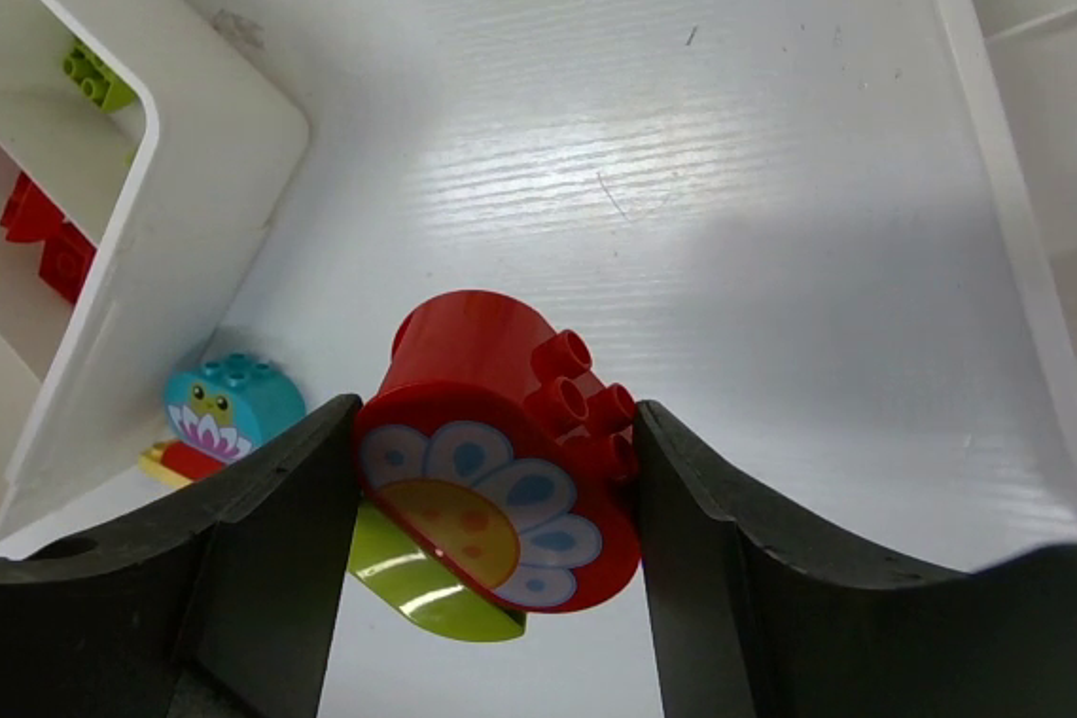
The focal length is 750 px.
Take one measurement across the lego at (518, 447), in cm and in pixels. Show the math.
True size ≈ 4.7 cm
Endpoints: (433, 550), (592, 360)
Size in the image = sqrt((592 - 433)^2 + (550 - 360)^2) = 248 px
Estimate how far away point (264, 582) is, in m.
0.092
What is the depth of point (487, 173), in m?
0.297
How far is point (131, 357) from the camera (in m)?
0.326
